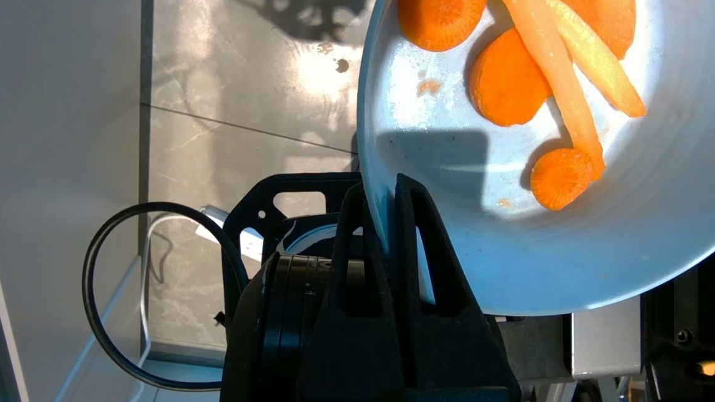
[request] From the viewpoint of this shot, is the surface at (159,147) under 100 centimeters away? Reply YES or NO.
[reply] YES.
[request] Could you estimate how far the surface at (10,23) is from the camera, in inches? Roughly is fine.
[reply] Around 12 inches.
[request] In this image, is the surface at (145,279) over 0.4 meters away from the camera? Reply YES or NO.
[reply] YES.
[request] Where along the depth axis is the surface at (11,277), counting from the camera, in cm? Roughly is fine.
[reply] Around 34 centimeters.
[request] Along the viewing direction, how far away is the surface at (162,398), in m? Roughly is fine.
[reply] Around 0.84 meters.
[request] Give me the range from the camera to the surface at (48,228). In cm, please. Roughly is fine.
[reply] Around 40 centimeters.
